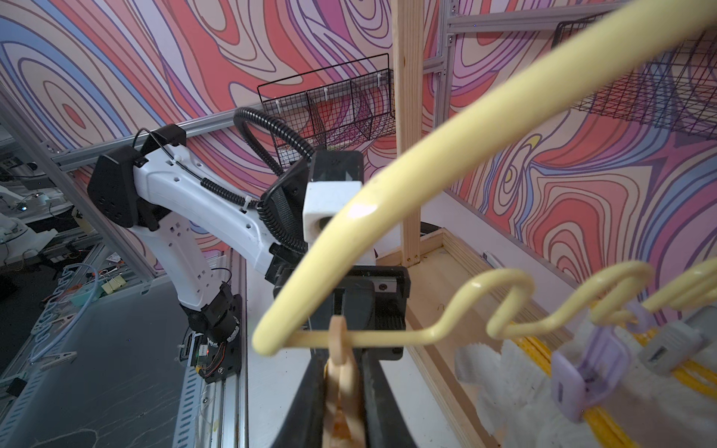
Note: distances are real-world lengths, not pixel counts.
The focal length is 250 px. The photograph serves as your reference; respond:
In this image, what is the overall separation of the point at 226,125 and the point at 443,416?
2.406 ft

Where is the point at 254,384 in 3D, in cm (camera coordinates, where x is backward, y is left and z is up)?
(-49.7, 18.2, -29.7)

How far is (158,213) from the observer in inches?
13.84

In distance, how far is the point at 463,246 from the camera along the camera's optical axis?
0.613m

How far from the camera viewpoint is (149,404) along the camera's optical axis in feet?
1.625

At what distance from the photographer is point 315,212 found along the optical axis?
13.3 centimetres

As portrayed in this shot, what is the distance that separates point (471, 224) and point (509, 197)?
11.8cm

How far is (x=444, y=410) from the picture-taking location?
15.86 inches

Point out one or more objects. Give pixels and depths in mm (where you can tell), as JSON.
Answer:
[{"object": "purple clip", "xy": [581, 379]}, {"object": "peach clip", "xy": [340, 337], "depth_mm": 81}]

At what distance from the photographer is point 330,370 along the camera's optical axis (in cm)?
7.8

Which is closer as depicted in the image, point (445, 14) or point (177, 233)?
point (177, 233)

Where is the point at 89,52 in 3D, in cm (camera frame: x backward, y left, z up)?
(-51.0, 52.4, 32.5)

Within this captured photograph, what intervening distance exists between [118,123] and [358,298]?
28.53 inches

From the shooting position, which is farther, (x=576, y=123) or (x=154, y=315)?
(x=154, y=315)

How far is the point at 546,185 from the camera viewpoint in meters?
0.583

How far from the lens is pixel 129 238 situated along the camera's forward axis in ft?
2.334

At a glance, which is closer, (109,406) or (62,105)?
(109,406)

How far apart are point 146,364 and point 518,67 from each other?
41.15 inches
